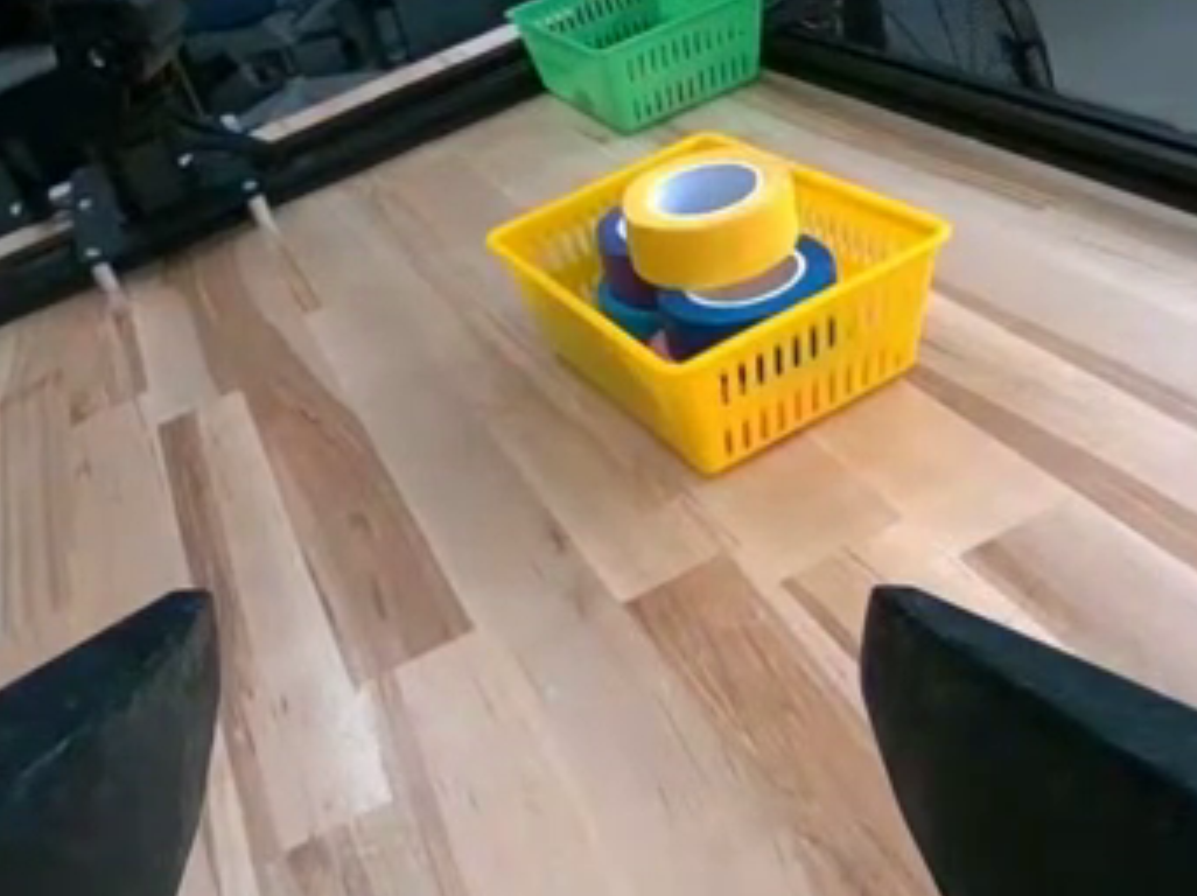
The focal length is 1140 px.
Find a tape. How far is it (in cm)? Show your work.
Location: (715, 197)
Endpoints: (626, 230), (793, 209)
Apparent span = sqrt((793 - 626)^2 + (230 - 209)^2) = 168 px
Physical span ≈ 5.7 cm
Depth = focal length * physical span / apparent span = 1140 * 5.7 / 168 = 38.7 cm
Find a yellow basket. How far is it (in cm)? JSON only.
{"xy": [729, 400], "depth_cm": 37.2}
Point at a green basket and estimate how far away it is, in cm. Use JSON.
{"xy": [652, 47], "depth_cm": 63.8}
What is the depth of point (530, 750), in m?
0.323
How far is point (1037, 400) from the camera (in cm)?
37.5
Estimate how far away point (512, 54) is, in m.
0.807
